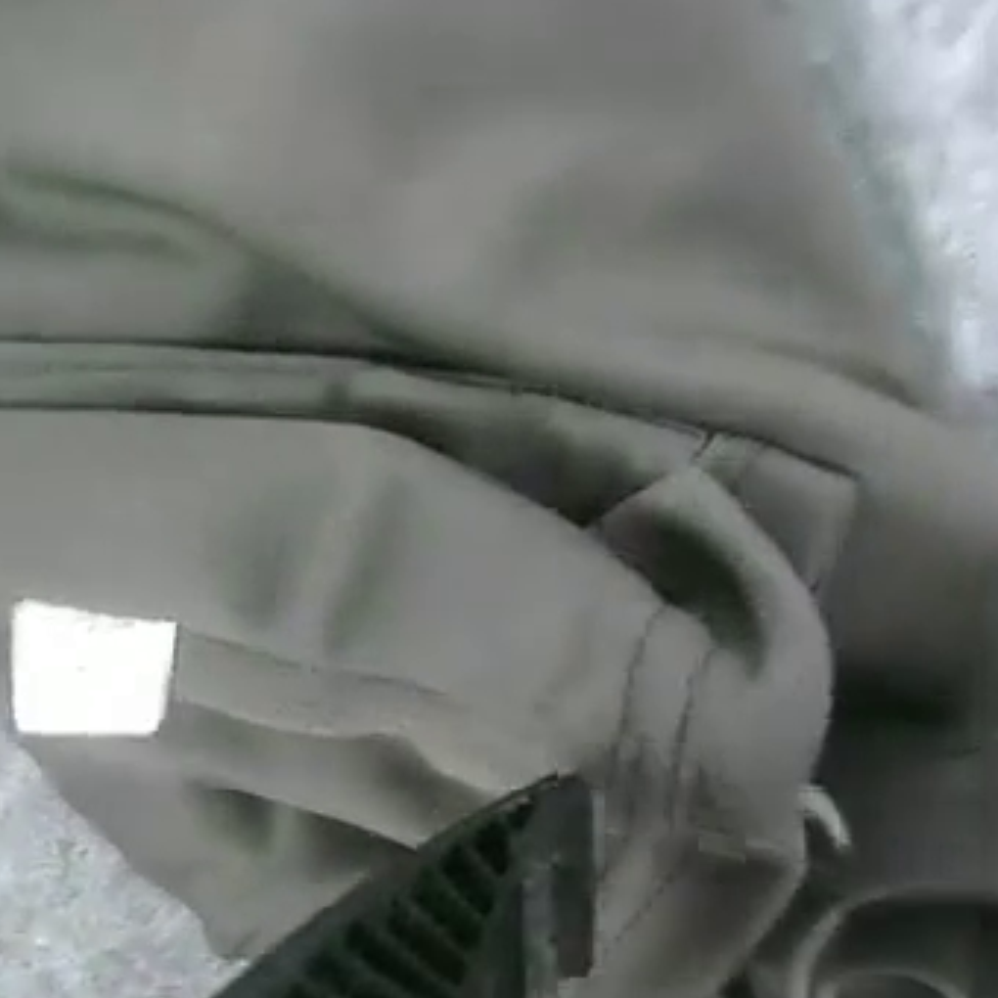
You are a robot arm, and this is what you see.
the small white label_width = 19 mm
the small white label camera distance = 156 mm
